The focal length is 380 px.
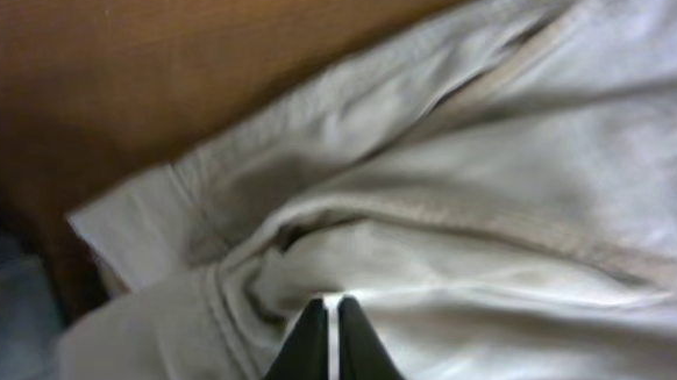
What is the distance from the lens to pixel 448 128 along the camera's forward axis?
6.51 inches

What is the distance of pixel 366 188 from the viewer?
0.157 meters

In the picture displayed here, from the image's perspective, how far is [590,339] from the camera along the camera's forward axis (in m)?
0.170

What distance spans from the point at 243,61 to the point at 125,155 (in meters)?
0.064

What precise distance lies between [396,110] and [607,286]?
122mm

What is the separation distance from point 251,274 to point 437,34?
0.128m

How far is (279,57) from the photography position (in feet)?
0.511

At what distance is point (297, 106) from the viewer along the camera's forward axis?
158 mm

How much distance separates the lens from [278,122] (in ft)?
0.521

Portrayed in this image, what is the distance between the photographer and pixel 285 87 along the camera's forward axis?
15.7 cm

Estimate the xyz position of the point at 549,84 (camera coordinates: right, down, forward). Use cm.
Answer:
(9.4, -4.7, 16.7)

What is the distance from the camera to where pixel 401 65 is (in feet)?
0.527

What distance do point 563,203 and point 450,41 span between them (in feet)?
0.287

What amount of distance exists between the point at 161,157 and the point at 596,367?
21.3cm

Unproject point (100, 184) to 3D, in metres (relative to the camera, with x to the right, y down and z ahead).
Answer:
(-0.101, -0.002, 0.159)

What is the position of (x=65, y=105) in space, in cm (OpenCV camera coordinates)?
(-11.5, -3.6, 15.6)

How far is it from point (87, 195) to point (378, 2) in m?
0.147

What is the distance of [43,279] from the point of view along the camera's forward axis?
0.459 ft
